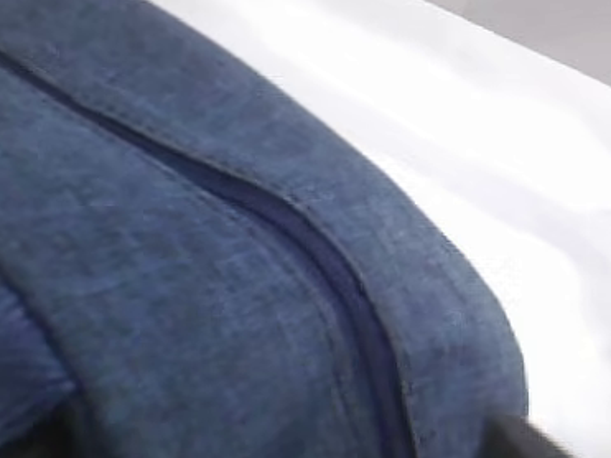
> Which of pixel (x=610, y=172) and pixel (x=606, y=68) is the camera farther from?
Probably pixel (x=606, y=68).
> Depth of pixel (x=529, y=55) minus depth of pixel (x=371, y=130)?
I'd say 15.9 centimeters.
> Along the viewing direction, how far away is pixel (x=550, y=126)?
The camera is 63.2 centimeters from pixel (x=550, y=126).
> distance from camera to pixel (x=516, y=190)?
The depth is 55.5 centimeters.
> Estimate depth: pixel (x=405, y=48).
Close to 64.7 centimeters.
